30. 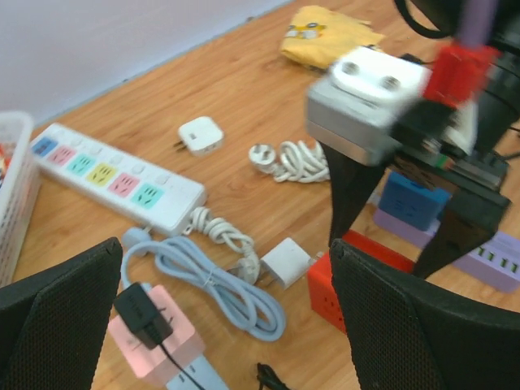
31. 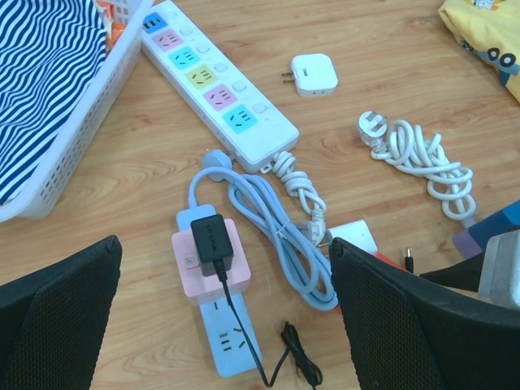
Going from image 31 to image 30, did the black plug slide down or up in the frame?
down
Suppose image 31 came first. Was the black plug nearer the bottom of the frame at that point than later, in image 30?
no
